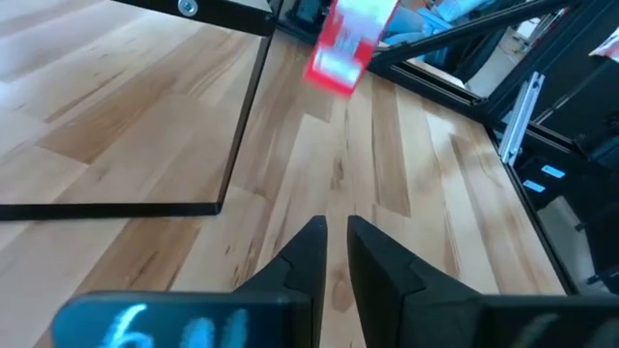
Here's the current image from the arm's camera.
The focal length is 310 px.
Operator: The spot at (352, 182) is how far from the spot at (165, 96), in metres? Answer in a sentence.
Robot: distance from the spot at (165, 96) to the spot at (352, 182) is roughly 0.195 metres
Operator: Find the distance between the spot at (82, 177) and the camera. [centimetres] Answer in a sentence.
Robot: The spot at (82, 177) appears at a camera distance of 20.6 centimetres.
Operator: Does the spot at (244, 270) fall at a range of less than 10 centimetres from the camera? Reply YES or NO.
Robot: NO
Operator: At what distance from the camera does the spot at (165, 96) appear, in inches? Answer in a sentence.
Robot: The spot at (165, 96) appears at a camera distance of 11.5 inches.
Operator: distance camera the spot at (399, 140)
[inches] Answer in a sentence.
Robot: The depth of the spot at (399, 140) is 15.9 inches.
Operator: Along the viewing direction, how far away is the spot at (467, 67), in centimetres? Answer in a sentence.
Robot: From the lens, the spot at (467, 67) is about 141.2 centimetres away.
